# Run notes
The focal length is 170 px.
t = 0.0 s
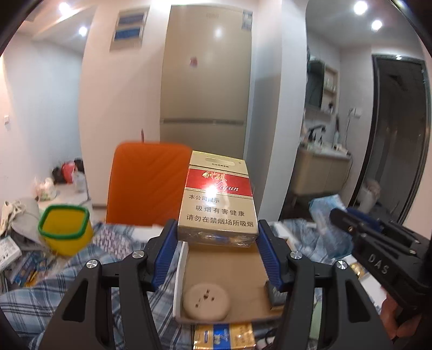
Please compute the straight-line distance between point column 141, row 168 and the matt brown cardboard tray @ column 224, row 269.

about 45.4 centimetres

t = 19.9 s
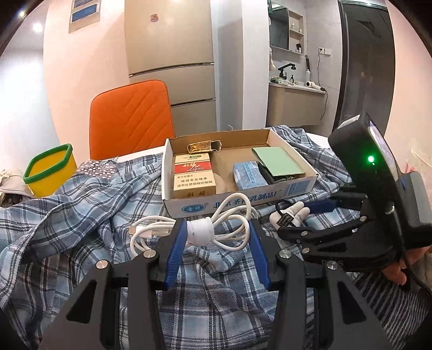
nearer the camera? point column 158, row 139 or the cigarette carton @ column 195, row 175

the cigarette carton @ column 195, row 175

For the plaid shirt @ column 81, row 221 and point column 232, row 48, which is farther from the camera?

point column 232, row 48

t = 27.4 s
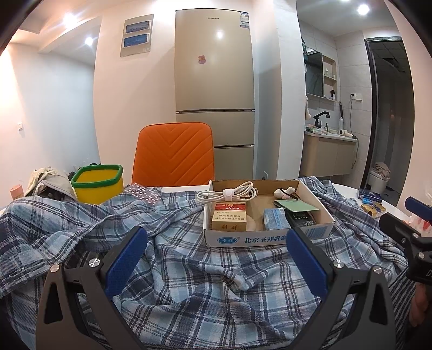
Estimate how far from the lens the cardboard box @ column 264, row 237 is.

about 24.8 centimetres

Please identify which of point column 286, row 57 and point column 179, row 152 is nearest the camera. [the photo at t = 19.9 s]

point column 179, row 152

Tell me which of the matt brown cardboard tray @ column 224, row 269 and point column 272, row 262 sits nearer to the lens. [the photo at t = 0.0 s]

point column 272, row 262

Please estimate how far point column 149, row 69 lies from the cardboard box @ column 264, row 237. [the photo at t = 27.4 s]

about 164.5 centimetres

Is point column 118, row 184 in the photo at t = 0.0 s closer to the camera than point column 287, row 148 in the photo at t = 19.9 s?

no

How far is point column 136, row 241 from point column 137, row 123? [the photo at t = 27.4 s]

about 160.0 centimetres

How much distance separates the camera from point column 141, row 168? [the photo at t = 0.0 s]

about 57.2 centimetres

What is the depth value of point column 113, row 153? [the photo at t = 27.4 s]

about 147.6 centimetres

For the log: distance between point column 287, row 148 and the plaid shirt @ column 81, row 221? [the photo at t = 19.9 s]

about 38.1 centimetres

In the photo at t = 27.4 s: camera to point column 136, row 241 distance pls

about 9.1 centimetres

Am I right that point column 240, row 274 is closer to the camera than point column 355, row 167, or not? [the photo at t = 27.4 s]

yes

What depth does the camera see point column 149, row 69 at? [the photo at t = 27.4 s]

about 121.8 centimetres

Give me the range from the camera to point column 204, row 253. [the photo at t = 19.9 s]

about 16.1 centimetres

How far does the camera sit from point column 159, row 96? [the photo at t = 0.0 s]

about 123.0 centimetres

